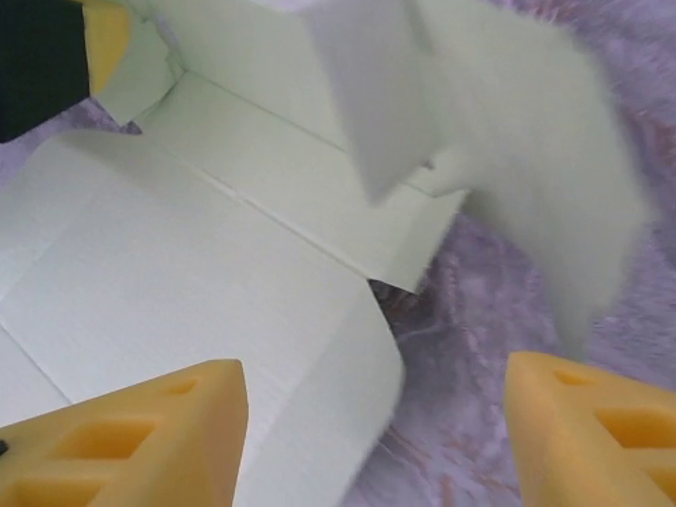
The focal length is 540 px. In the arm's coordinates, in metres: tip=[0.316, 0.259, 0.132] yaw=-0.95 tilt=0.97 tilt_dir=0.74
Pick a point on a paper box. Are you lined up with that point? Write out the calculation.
Paper box: at (209, 224)
Spot straight below the gripper: (429, 434)
Error right in the image: about -0.090 m
Error up in the image: about 0.085 m
Image right, in the arm's axes = (cos(yaw), sin(yaw)) = (cos(-0.95), sin(-0.95)) = (0.582, -0.813)
Image up, in the arm's axes = (-sin(yaw), cos(yaw)) = (0.813, 0.582)
Move = error right * image right + error up * image up = -0.090 * (0.582, -0.813) + 0.085 * (0.813, 0.582) = (0.017, 0.123) m
Target = tip + move = (0.316, 0.259) + (0.017, 0.123) = (0.333, 0.382) m
Length of the move = sqrt(0.017^2 + 0.123^2) = 0.124 m
Lined up (within 0.02 m)? 0.124 >= 0.02, so no
